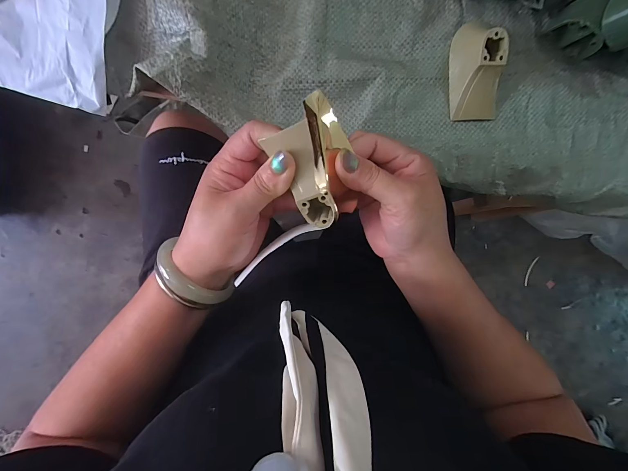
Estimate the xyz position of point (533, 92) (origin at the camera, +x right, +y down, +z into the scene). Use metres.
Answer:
(0.215, -0.140, 0.286)

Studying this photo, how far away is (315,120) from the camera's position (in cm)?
18.6

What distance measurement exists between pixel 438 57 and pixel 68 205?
108.9 cm

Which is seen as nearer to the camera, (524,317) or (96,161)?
(96,161)

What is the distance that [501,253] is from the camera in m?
1.056

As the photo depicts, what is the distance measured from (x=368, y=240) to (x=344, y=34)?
185 millimetres

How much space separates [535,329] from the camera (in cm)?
109.7

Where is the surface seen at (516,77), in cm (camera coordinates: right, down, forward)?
(19.7, -15.4, 28.5)

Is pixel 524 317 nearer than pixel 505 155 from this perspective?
No

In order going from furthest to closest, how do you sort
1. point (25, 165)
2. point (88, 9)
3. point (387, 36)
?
point (25, 165) → point (387, 36) → point (88, 9)

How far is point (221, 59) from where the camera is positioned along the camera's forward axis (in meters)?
0.235

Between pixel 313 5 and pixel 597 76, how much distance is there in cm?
29.0

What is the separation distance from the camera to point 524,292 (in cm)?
109.0

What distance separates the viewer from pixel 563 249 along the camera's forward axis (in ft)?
3.437

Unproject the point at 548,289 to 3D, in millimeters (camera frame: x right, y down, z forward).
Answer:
(870, 200, 1086)

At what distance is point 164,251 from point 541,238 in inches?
48.47

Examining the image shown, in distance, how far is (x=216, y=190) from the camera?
207mm

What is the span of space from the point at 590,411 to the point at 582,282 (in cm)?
53.8

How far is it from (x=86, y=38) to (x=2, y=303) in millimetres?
1116

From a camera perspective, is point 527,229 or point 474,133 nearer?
point 474,133

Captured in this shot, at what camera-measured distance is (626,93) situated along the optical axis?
294mm

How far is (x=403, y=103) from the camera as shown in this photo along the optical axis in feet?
0.896

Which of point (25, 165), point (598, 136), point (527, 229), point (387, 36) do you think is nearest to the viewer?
point (387, 36)
